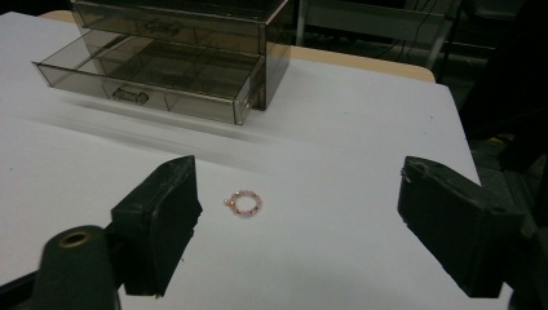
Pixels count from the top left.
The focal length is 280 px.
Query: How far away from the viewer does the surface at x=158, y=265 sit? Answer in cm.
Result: 6.8 centimetres
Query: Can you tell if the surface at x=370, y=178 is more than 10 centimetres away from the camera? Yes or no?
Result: Yes
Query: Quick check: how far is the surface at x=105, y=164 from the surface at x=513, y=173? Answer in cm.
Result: 146.5 centimetres
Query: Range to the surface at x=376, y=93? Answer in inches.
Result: 15.0 inches
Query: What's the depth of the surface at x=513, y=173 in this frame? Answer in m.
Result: 1.159 metres
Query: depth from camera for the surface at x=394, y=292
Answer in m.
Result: 0.196 metres
